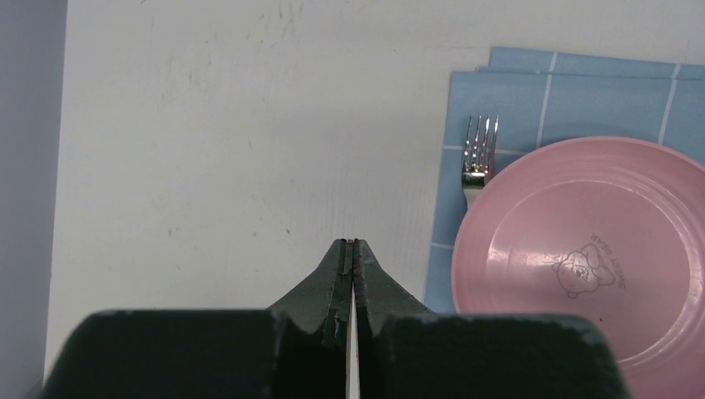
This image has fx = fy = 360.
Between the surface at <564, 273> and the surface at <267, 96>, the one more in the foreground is the surface at <564, 273>.
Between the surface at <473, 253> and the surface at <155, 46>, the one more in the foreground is the surface at <473, 253>.
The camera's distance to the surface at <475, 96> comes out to 0.292 m.
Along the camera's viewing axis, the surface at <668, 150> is 0.242 m out.
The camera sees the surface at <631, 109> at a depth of 0.262 m.
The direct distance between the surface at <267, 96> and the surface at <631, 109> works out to 0.300 m.
